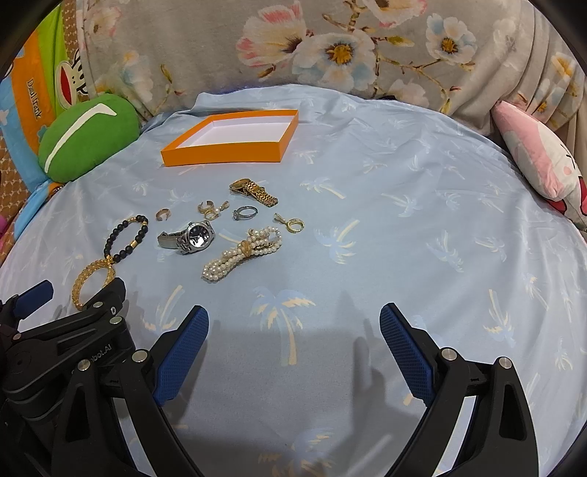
What's the depth of the point at x=138, y=144 in this frame? I need it in mm. Just the number.
411
how far away is the point at x=382, y=275 from the camera in this shot
I need it in mm. Just the number.
166
Between the point at x=382, y=275 and the point at x=145, y=176, what's the distance? I need it in mm. Just the number.
375
I'd like the distance from the camera to the point at x=467, y=141. I need it in mm. Just the number.
420
How far is the point at x=467, y=141 to the point at x=340, y=317? I need it in mm. Just the number.
601
Say whether the point at x=117, y=151 is located less than 900 mm from the camera that shot this. (Y/N)
Y
